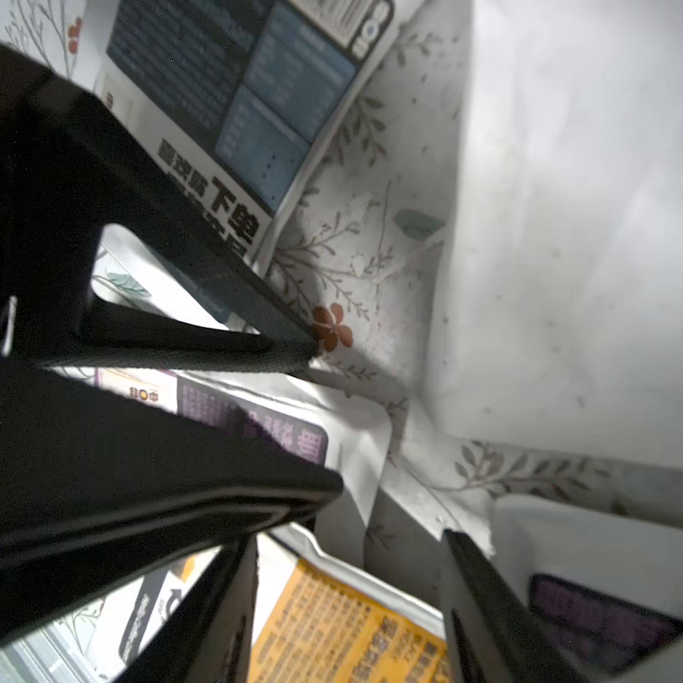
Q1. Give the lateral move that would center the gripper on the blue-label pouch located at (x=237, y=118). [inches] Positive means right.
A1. -1.4

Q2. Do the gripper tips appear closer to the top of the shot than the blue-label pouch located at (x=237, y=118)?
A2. no

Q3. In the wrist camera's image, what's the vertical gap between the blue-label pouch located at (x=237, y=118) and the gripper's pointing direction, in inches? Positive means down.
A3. -3.6

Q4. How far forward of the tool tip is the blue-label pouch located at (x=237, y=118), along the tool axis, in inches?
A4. 2.6

